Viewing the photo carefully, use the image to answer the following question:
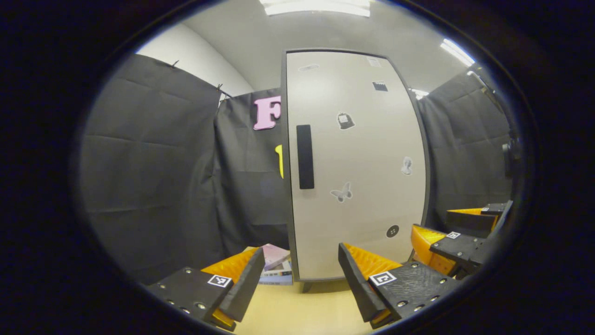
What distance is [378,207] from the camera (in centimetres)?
31.6

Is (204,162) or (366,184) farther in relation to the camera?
(204,162)

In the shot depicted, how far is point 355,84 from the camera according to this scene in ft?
1.07

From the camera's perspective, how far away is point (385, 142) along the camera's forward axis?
1.035ft

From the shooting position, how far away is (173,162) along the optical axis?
66.2cm

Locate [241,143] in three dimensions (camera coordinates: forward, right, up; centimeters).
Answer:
(102.2, -41.2, 21.5)

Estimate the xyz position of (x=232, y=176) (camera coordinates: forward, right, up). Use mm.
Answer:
(956, -444, -52)

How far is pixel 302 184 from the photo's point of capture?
0.33 m

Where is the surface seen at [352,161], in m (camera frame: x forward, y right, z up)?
(0.322, 0.127, 0.021)

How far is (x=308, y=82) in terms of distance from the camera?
33.9cm

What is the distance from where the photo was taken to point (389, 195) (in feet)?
1.03

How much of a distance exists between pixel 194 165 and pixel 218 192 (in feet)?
0.92

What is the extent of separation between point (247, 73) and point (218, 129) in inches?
75.07

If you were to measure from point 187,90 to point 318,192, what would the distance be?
1198 mm

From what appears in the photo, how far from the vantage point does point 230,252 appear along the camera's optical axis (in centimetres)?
85.8

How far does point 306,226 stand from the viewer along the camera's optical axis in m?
0.33

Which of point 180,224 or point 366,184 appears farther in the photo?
point 180,224

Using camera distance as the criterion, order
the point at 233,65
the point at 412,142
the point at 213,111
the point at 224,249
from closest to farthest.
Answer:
the point at 412,142, the point at 224,249, the point at 213,111, the point at 233,65

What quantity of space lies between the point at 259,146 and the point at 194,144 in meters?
0.48

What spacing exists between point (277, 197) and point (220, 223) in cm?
48.4

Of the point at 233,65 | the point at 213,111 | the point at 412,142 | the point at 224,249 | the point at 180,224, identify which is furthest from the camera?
the point at 233,65

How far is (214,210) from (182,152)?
19.60 inches
